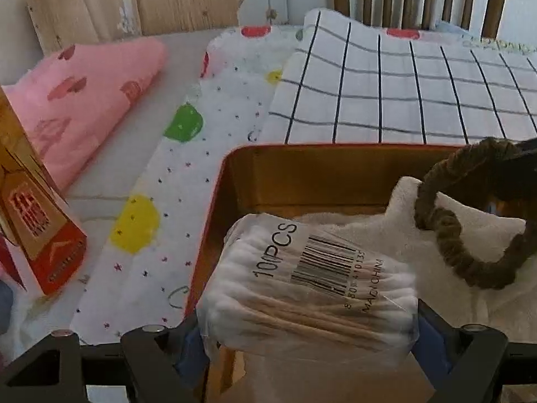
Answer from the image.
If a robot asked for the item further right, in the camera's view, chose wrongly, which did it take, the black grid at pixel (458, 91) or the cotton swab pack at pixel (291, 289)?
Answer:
the cotton swab pack
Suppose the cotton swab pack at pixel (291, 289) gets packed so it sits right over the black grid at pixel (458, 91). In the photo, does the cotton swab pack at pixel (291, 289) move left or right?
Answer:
right
